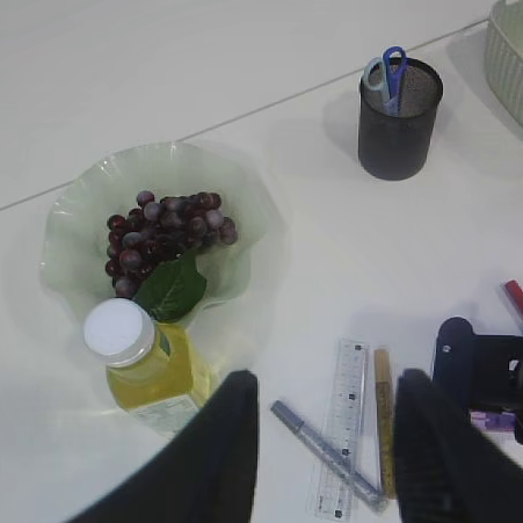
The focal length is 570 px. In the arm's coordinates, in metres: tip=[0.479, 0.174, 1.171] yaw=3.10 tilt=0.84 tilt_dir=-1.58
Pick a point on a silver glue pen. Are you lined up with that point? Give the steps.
Silver glue pen: pixel (326, 456)
Going straight down, the gripper lands at: (336, 519)
Error right in the picture ≈ -0.008 m
Error up in the picture ≈ 0.050 m
Picture right, in the arm's axes = (cos(yaw), sin(yaw)) = (cos(3.10), sin(3.10)) = (-0.999, 0.042)
Picture up, in the arm's axes = (-sin(yaw), cos(yaw)) = (-0.042, -0.999)
Move = error right × picture right + error up × picture up = -0.008 × (-0.999, 0.042) + 0.050 × (-0.042, -0.999) = (0.006, -0.050) m
Goal = tip + move = (0.479, 0.174) + (0.006, -0.050) = (0.485, 0.124) m
Length of the move = √(0.006² + (-0.050)²) = 0.050 m
Lined up (within 0.02 m)? 0.050 ≥ 0.02, so no
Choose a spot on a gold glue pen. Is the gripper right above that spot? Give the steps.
Gold glue pen: pixel (384, 422)
Going straight down, the gripper lands at: (336, 519)
Error right in the picture ≈ 0.044 m
Error up in the picture ≈ 0.079 m
Picture right, in the arm's axes = (cos(yaw), sin(yaw)) = (cos(3.10), sin(3.10)) = (-0.999, 0.042)
Picture up, in the arm's axes = (-sin(yaw), cos(yaw)) = (-0.042, -0.999)
Move = error right × picture right + error up × picture up = 0.044 × (-0.999, 0.042) + 0.079 × (-0.042, -0.999) = (-0.047, -0.077) m
Goal = tip + move = (0.479, 0.174) + (-0.047, -0.077) = (0.432, 0.097) m
Length of the move = √((-0.047)² + (-0.077)²) = 0.090 m
Lined up (within 0.02 m)? 0.090 ≥ 0.02, so no
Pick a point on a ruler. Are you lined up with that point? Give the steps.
Ruler: pixel (341, 422)
Going straight down, the gripper lands at: (336, 519)
Error right in the picture ≈ 0.006 m
Error up in the picture ≈ 0.079 m
Picture right, in the arm's axes = (cos(yaw), sin(yaw)) = (cos(3.10), sin(3.10)) = (-0.999, 0.042)
Picture up, in the arm's axes = (-sin(yaw), cos(yaw)) = (-0.042, -0.999)
Move = error right × picture right + error up × picture up = 0.006 × (-0.999, 0.042) + 0.079 × (-0.042, -0.999) = (-0.009, -0.079) m
Goal = tip + move = (0.479, 0.174) + (-0.009, -0.079) = (0.470, 0.095) m
Length of the move = √((-0.009)² + (-0.079)²) = 0.080 m
Lined up (within 0.02 m)? 0.080 ≥ 0.02, so no
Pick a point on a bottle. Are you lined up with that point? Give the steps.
Bottle: pixel (147, 365)
Going straight down, the gripper lands at: (336, 519)
Error right in the picture ≈ -0.124 m
Error up in the picture ≈ 0.083 m
Picture right, in the arm's axes = (cos(yaw), sin(yaw)) = (cos(3.10), sin(3.10)) = (-0.999, 0.042)
Picture up, in the arm's axes = (-sin(yaw), cos(yaw)) = (-0.042, -0.999)
Move = error right × picture right + error up × picture up = -0.124 × (-0.999, 0.042) + 0.083 × (-0.042, -0.999) = (0.120, -0.088) m
Goal = tip + move = (0.479, 0.174) + (0.120, -0.088) = (0.599, 0.086) m
Length of the move = √(0.120² + (-0.088)²) = 0.149 m
Lined up (within 0.02 m)? 0.149 ≥ 0.02, so no
